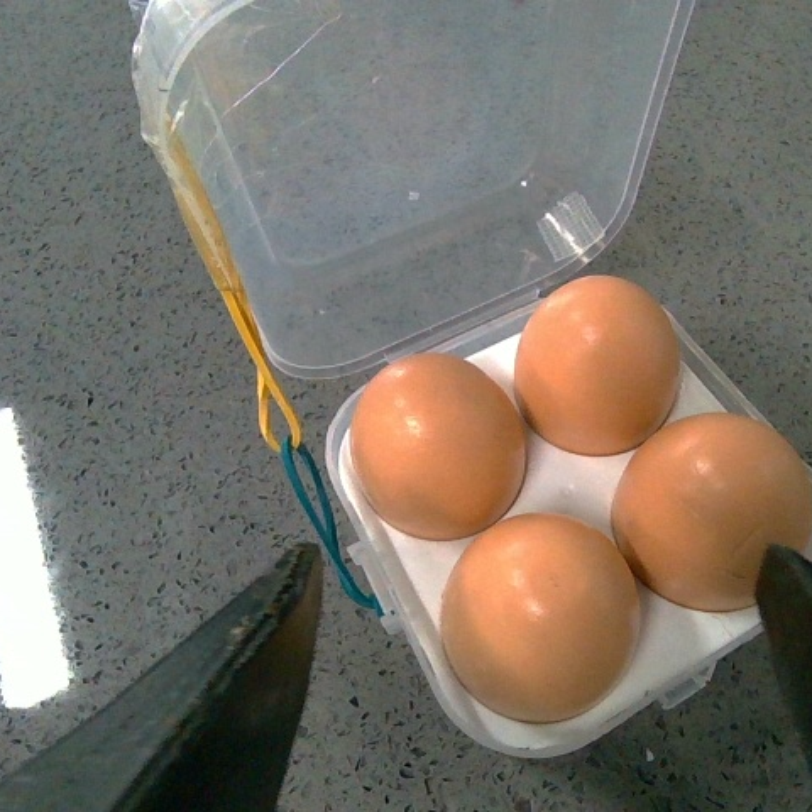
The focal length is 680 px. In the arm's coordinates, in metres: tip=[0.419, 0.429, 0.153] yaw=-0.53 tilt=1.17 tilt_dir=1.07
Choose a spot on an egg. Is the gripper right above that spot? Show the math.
Egg: at (540, 618)
Going straight down, the gripper lands at: (523, 638)
Error right in the image: about 0.004 m
Error up in the image: about 0.003 m
Image right, in the arm's axes = (cos(yaw), sin(yaw)) = (cos(-0.53), sin(-0.53)) = (0.863, -0.506)
Image up, in the arm's axes = (-sin(yaw), cos(yaw)) = (0.506, 0.863)
Move = error right * image right + error up * image up = 0.004 * (0.863, -0.506) + 0.003 * (0.506, 0.863) = (0.005, 0.001) m
Target = tip + move = (0.419, 0.429) + (0.005, 0.001) = (0.424, 0.430) m
Distance to move = sqrt(0.005^2 + 0.001^2) = 0.005 m
Lined up (within 0.02 m)? 0.005 < 0.02, so yes
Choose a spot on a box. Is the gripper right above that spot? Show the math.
Box: at (677, 669)
Going straight down, the gripper lands at: (523, 638)
Error right in the image: about 0.033 m
Error up in the image: about 0.001 m
Image right, in the arm's axes = (cos(yaw), sin(yaw)) = (cos(-0.53), sin(-0.53)) = (0.863, -0.506)
Image up, in the arm's axes = (-sin(yaw), cos(yaw)) = (0.506, 0.863)
Move = error right * image right + error up * image up = 0.033 * (0.863, -0.506) + 0.001 * (0.506, 0.863) = (0.029, -0.016) m
Target = tip + move = (0.419, 0.429) + (0.029, -0.016) = (0.448, 0.413) m
Distance to move = sqrt(0.029^2 + (-0.016)^2) = 0.033 m
Lined up (within 0.02 m)? 0.033 >= 0.02, so no
